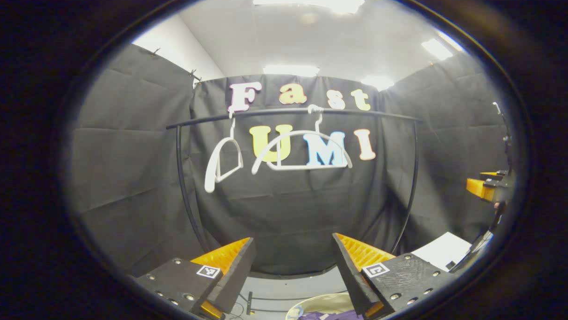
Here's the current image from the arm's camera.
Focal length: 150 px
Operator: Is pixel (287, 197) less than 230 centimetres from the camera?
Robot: yep
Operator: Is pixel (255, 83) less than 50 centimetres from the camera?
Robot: nope
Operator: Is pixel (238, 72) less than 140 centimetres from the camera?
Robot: nope
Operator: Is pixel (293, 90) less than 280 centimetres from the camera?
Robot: yep
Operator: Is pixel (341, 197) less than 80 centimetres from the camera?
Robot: nope
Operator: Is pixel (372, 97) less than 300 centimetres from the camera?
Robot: yep
